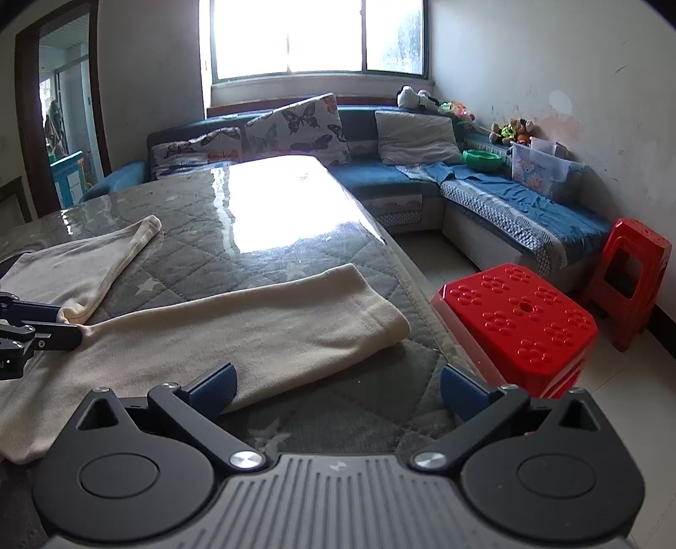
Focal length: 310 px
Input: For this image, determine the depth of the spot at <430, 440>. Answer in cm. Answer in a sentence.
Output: Along the camera's viewing axis, the spot at <430, 440> is 13.0 cm out.
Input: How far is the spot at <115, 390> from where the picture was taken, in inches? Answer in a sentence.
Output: In this image, the depth of the spot at <115, 390> is roughly 5.5 in.
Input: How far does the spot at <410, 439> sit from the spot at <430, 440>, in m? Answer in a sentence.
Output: The spot at <430, 440> and the spot at <410, 439> sit about 0.009 m from each other.
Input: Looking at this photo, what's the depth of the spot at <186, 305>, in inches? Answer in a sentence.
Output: From the lens, the spot at <186, 305> is about 7.7 in away.
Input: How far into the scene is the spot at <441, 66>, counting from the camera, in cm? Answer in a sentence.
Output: In this image, the depth of the spot at <441, 66> is roughly 226.8 cm.
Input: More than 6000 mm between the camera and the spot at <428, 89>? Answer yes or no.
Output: No
